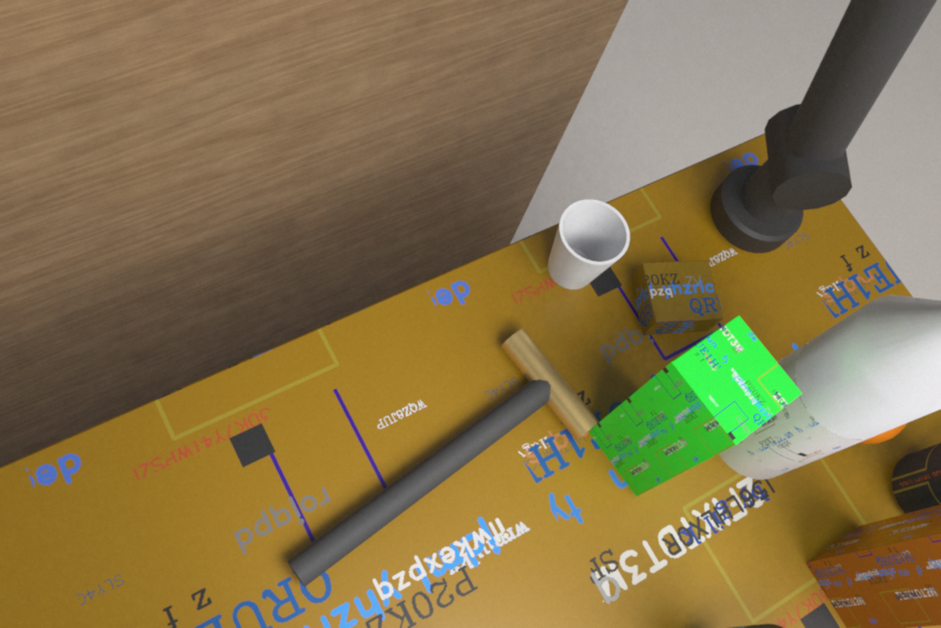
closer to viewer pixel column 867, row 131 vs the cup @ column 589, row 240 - the cup @ column 589, row 240
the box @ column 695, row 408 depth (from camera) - 62.0 cm
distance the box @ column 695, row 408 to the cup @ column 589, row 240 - 26.9 cm
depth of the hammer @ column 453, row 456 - 73.7 cm
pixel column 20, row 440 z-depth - 141.1 cm
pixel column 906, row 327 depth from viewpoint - 57.9 cm
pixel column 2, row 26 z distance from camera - 67.8 cm
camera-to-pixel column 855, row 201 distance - 202.4 cm
